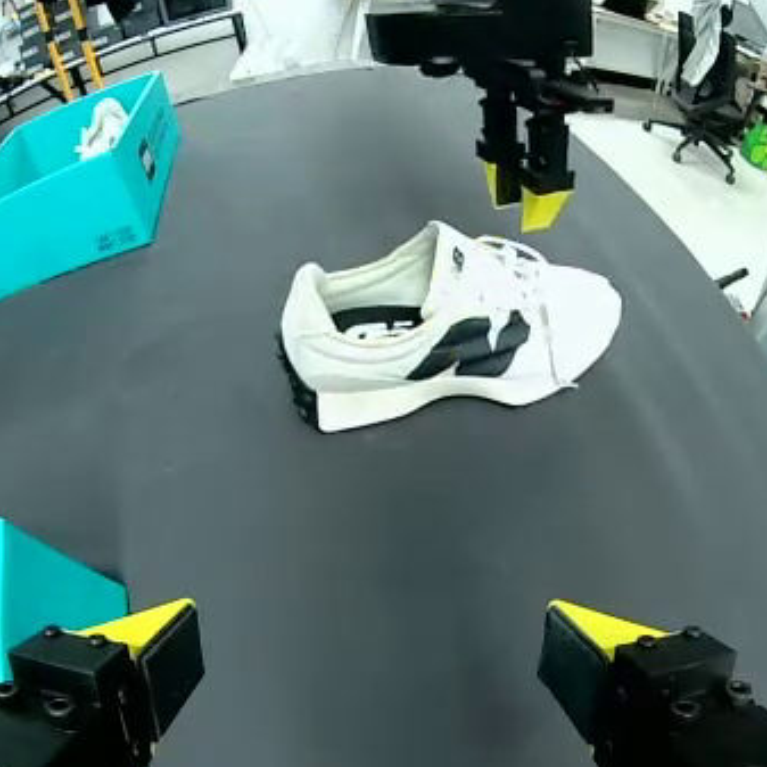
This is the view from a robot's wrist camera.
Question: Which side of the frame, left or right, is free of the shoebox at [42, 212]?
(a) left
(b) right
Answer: b

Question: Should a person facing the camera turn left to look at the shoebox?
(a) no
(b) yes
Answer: a

